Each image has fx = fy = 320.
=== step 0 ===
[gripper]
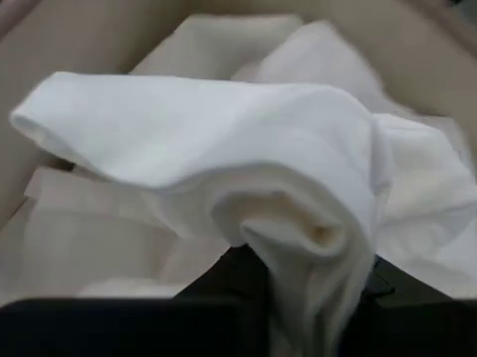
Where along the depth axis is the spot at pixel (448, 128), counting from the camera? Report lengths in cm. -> Approximately 19 centimetres
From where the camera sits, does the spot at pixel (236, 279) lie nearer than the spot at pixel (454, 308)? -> Nope
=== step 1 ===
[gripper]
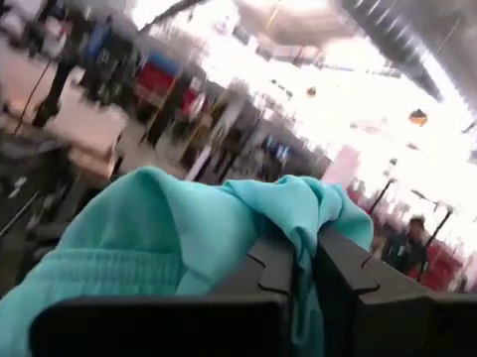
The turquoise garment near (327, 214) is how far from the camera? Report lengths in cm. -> Approximately 9 centimetres
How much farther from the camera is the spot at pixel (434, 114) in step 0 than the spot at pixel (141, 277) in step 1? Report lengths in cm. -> 10 centimetres
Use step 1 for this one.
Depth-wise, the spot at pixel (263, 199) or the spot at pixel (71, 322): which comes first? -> The spot at pixel (71, 322)
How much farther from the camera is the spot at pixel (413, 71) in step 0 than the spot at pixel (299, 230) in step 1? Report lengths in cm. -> 10 centimetres
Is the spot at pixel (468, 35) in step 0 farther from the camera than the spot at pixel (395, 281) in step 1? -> Yep
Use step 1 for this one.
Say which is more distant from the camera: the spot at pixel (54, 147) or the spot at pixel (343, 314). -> The spot at pixel (54, 147)
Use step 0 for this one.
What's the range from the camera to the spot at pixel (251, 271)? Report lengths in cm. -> Approximately 7 centimetres
